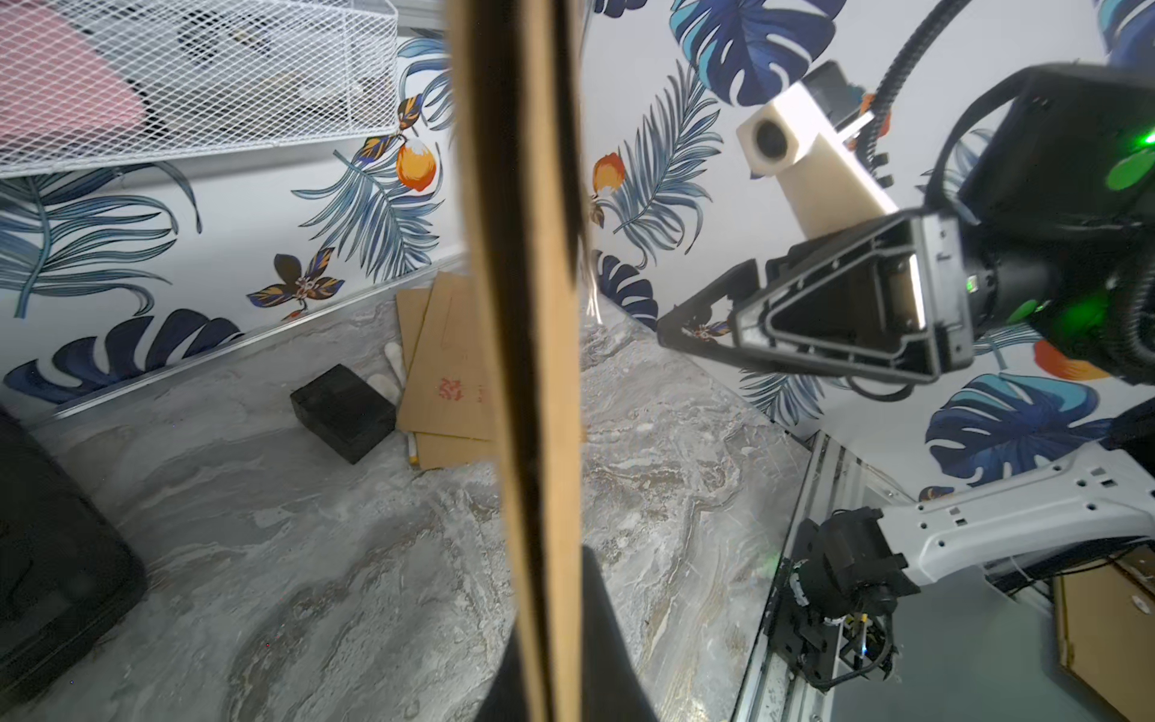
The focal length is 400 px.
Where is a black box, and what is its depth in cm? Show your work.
Pixel: (344, 413)
Edge pixels: (309, 382), (379, 441)
Apparent span = sqrt((379 - 309)**2 + (441 - 382)**2) = 92 px
True span ~ 10.9 cm
Depth = focal length * true span / apparent span = 400 * 10.9 / 92 = 47.4 cm
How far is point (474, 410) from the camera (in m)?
0.579
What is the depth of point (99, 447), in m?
0.425
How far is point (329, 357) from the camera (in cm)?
58.1
